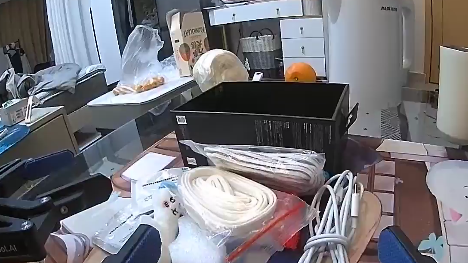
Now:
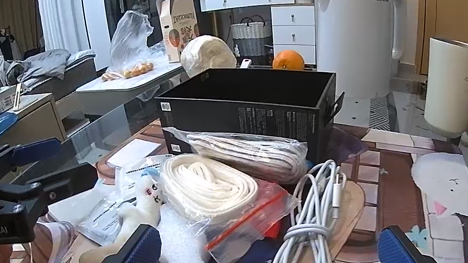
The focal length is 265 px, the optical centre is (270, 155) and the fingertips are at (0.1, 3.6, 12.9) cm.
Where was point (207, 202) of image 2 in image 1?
[226, 214]
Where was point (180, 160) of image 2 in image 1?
[197, 173]
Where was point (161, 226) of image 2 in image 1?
[180, 238]
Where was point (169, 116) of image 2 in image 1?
[184, 129]
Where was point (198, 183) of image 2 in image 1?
[216, 195]
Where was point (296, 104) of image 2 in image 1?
[312, 116]
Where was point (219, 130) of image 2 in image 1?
[236, 143]
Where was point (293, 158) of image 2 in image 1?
[311, 169]
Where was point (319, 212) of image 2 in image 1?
[338, 222]
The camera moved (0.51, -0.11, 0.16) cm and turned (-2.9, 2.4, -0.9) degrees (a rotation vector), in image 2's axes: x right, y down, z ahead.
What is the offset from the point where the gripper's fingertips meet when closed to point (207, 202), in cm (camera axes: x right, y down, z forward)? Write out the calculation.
Match in image 1: (226, 214)
Lens distortion: small
With the camera's turn undone = (226, 214) rotated by (2.9, -2.4, 0.9) degrees = (214, 200)
Parallax in x = 214 − 207 = 7 px, too small to triangulate
Depth by eye ≈ 17.2 cm
Right of the camera ≈ -4.2 cm
Down from the camera ≈ 3.2 cm
Offset = (right, down, depth) − fingertips = (-4.2, 3.2, 17.2) − (0.1, 3.6, 12.9) = (-4.3, -0.4, 4.3) cm
Between the fingers? no
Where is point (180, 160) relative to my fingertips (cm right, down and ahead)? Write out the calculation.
Match in image 1: (197, 173)
Lens distortion: small
With the camera's turn undone = (197, 173) rotated by (2.9, -2.4, 0.9) degrees = (185, 158)
Parallax in x = 185 − 180 = 5 px, too small to triangulate
Depth by eye ≈ 21.6 cm
Right of the camera ≈ -7.7 cm
Down from the camera ≈ 0.5 cm
Offset = (right, down, depth) − fingertips = (-7.7, 0.5, 21.6) − (0.1, 3.6, 12.9) = (-7.8, -3.1, 8.7) cm
Between the fingers? no
